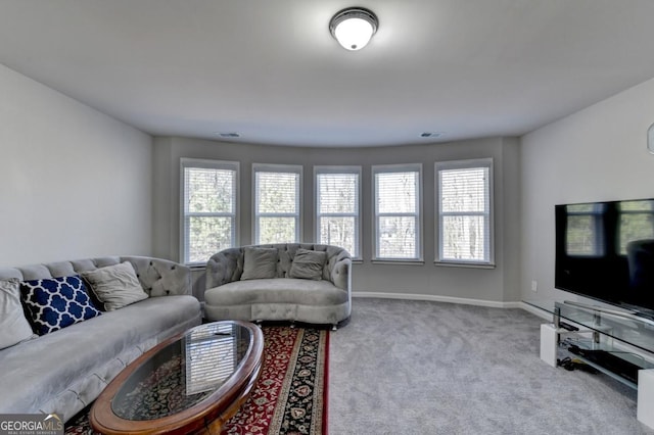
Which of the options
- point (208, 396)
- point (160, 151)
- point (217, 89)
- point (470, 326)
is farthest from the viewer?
point (160, 151)

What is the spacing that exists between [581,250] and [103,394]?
12.9 feet

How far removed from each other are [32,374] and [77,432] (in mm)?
496

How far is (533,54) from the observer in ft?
6.95

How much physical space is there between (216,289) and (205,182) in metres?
1.72

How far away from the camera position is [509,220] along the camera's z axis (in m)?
4.27

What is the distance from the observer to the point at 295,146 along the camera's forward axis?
4797 millimetres

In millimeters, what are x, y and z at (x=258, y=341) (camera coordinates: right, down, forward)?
(-513, 923, 2170)

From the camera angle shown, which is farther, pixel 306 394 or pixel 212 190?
pixel 212 190

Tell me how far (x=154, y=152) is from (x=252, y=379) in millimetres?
3755

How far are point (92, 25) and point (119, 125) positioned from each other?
6.94ft

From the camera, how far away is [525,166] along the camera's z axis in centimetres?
414

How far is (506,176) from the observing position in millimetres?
4273

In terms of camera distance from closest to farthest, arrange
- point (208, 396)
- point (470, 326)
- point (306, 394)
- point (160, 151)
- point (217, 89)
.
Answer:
1. point (208, 396)
2. point (306, 394)
3. point (217, 89)
4. point (470, 326)
5. point (160, 151)

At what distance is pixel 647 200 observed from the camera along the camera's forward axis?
7.54ft

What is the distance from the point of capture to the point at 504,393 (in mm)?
2146

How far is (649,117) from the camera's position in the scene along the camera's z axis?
2.54 m

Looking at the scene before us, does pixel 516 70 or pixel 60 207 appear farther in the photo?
pixel 60 207

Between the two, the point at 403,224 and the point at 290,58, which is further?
the point at 403,224

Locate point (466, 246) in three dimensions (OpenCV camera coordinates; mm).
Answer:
(2123, 443, 4441)

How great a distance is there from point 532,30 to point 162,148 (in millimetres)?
4401

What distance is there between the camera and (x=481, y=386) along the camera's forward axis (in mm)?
2240

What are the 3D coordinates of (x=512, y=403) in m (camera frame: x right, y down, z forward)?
(1.29, 1.30, 2.03)
